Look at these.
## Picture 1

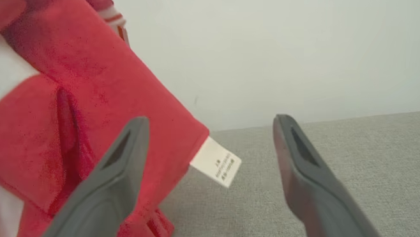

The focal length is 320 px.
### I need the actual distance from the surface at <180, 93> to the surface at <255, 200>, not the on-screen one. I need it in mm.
Around 369 mm.

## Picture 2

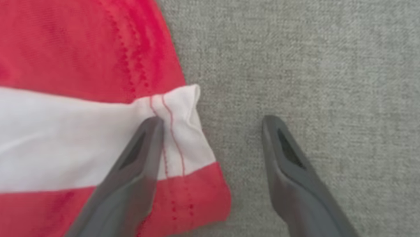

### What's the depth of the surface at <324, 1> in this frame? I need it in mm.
Depth: 109 mm.

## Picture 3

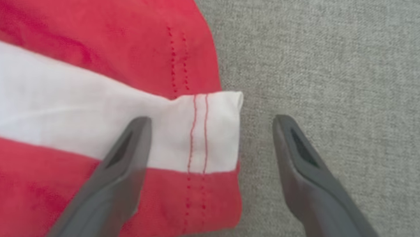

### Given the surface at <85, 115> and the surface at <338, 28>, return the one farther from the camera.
the surface at <338, 28>

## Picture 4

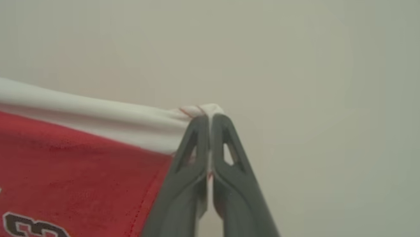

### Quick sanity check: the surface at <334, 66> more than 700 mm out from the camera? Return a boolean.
false

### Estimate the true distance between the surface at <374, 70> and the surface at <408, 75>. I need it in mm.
Approximately 30 mm.

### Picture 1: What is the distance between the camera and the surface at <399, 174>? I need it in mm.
That's 324 mm.

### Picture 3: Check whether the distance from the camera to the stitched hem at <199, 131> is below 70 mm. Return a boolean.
false

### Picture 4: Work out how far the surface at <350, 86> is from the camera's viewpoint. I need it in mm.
About 293 mm.

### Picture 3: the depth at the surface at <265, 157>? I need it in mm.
Roughly 118 mm.

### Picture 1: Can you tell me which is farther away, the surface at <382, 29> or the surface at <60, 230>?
That would be the surface at <382, 29>.

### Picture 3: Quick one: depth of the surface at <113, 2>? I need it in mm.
That's 114 mm.

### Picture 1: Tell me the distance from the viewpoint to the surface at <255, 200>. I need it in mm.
The surface at <255, 200> sits about 322 mm away.

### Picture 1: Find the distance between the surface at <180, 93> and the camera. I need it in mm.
Roughly 647 mm from the viewpoint.

